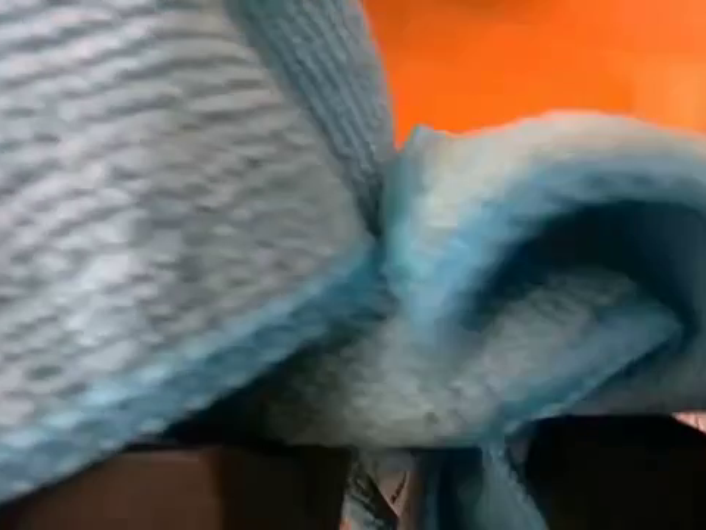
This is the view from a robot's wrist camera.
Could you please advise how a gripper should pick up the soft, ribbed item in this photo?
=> Please pinch a fold of it firmly and lift slowly, so that it doesn't slip or snag.
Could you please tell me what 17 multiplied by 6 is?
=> It is 102.
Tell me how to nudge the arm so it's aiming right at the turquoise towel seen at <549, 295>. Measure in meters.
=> 0.013 m to the right / 0.028 m up
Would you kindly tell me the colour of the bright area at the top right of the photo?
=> The area at the top right is bright orange.
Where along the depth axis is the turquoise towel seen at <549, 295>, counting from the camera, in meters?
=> 0.070 m
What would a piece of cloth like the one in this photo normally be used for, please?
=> A cloth like this would normally be used for wiping or drying things.
